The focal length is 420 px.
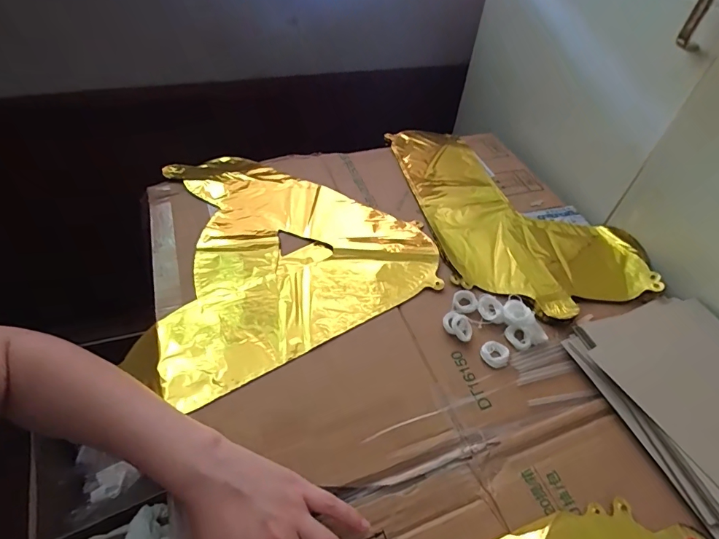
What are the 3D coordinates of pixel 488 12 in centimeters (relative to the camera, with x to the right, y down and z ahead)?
(26.7, -53.3, 86.5)

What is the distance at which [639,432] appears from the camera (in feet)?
1.285

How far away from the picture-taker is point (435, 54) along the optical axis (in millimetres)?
1177

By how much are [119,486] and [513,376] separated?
77.3 cm

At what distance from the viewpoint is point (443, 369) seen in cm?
42.0

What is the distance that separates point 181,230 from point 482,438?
0.449 meters

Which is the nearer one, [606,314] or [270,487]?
[270,487]

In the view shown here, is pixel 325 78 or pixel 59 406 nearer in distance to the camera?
pixel 59 406

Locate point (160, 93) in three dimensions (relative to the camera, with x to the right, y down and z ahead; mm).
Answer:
(-427, -377, 892)

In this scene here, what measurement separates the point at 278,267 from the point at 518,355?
11.15 inches

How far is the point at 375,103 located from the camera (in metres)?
1.026

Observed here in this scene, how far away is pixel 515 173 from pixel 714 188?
0.844ft

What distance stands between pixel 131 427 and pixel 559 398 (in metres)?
0.384

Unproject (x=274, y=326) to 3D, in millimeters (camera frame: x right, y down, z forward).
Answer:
(-90, 61, 442)

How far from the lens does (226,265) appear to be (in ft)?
1.621

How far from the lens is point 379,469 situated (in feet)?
1.164

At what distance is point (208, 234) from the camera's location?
52.2 centimetres

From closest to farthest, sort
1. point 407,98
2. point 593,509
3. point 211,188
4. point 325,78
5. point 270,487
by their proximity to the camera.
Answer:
point 270,487
point 593,509
point 211,188
point 325,78
point 407,98

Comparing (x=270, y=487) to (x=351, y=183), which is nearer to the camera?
(x=270, y=487)

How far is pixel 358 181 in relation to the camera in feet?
1.998

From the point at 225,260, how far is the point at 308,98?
1.906ft

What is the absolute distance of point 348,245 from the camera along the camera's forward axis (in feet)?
1.717

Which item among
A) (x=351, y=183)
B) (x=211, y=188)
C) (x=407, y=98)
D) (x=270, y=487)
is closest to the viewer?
(x=270, y=487)
